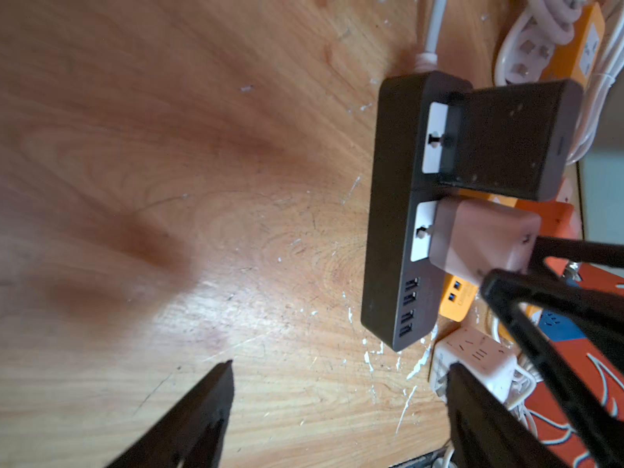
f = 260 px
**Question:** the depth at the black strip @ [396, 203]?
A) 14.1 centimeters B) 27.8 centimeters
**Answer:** A

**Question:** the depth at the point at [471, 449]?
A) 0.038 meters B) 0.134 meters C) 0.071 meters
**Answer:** C

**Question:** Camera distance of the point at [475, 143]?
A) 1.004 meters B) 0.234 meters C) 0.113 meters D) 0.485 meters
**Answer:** C

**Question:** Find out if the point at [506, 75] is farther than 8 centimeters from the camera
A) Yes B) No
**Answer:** A

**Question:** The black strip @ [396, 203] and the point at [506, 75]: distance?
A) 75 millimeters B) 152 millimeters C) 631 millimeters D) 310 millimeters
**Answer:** B

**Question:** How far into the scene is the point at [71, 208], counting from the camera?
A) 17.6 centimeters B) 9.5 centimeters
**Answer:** B

